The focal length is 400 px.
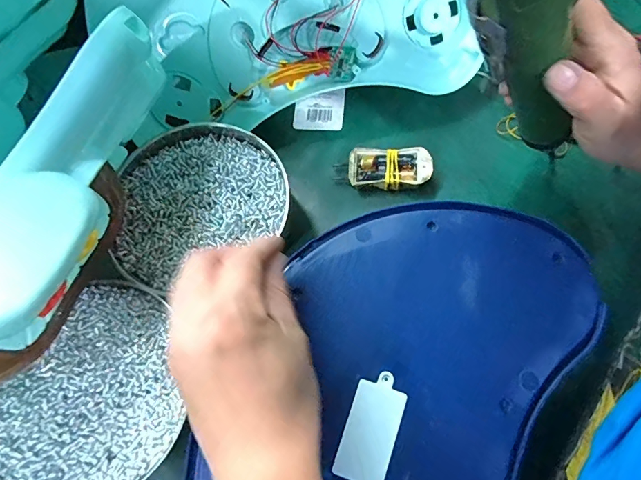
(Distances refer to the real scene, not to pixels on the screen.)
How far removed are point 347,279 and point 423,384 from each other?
8.8cm

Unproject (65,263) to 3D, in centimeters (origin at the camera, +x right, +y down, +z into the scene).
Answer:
(-14.4, 1.3, 24.3)

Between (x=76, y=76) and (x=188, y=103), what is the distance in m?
0.154

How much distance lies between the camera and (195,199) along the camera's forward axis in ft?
1.088

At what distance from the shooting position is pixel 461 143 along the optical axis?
1.251 feet

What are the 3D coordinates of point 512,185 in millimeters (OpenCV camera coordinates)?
(187, -53, 366)

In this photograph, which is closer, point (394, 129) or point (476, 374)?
point (476, 374)

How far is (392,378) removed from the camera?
0.860 ft

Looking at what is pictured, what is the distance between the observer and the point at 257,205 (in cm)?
32.5

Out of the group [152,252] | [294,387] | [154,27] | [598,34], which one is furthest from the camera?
[154,27]

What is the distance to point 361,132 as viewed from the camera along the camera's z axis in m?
0.400

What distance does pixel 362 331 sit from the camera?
27.4 cm

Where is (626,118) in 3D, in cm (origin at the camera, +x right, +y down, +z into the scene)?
(18.9, -7.5, 22.7)

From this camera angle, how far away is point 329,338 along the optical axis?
0.274 meters

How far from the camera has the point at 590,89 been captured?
8.57 inches

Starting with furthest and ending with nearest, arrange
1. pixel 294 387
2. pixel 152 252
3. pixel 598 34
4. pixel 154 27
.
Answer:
pixel 154 27 > pixel 152 252 > pixel 598 34 > pixel 294 387

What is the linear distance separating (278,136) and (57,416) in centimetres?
28.1

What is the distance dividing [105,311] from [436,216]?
0.838 feet

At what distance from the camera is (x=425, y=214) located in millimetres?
290

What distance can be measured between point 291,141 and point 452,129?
6.35 inches

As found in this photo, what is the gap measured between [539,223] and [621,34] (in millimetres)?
127

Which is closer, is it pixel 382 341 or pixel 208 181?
pixel 382 341

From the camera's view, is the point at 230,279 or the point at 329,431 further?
the point at 329,431
